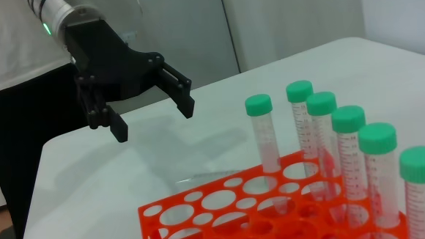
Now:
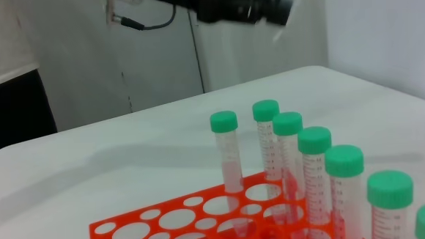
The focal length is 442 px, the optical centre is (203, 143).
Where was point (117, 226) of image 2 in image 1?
[163, 208]
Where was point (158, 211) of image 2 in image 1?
[200, 193]
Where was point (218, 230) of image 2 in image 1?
[258, 209]
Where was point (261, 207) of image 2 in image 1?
[299, 185]
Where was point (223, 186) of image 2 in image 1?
[261, 166]
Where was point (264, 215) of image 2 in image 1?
[303, 193]
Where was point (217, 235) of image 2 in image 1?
[258, 213]
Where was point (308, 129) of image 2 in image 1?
[342, 108]
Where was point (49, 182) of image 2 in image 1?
[97, 169]
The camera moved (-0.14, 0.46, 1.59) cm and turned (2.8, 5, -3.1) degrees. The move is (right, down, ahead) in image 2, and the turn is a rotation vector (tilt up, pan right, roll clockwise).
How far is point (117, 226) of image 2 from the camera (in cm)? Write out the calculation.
Same point in image 1: (163, 208)
Lens distortion: small
Corrected for the turn = (163, 208) rotated by (-2.8, -5, 3.1) degrees = (119, 228)
Disparity in x = 119 − 117 = 2 px, too small to triangulate
Depth ≈ 31.8 cm
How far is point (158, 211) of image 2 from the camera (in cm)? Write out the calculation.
Same point in image 1: (200, 193)
Lens distortion: small
Corrected for the turn = (200, 193) rotated by (-2.8, -5, 3.1) degrees = (158, 214)
Disparity in y = 214 − 211 = 3 px, too small to triangulate
Depth ≈ 32.8 cm
